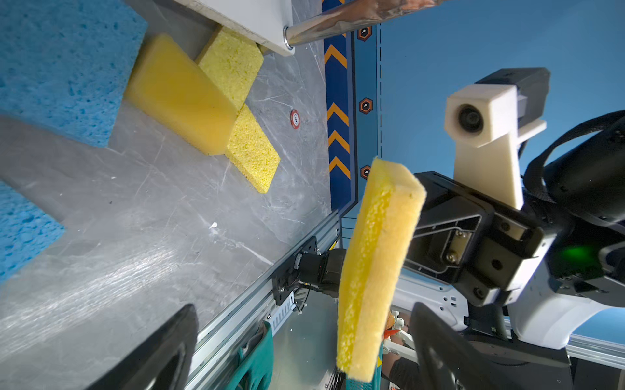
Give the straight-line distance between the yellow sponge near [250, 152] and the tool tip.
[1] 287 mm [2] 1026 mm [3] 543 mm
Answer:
[1] 287 mm
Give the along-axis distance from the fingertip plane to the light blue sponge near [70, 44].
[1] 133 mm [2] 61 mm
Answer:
[1] 133 mm
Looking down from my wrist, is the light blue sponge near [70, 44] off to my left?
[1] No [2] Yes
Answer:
[2] Yes
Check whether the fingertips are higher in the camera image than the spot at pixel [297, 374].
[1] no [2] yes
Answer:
[2] yes
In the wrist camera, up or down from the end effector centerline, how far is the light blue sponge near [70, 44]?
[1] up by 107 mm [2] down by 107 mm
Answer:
[1] up by 107 mm
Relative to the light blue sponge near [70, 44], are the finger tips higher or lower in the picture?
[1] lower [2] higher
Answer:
[1] lower
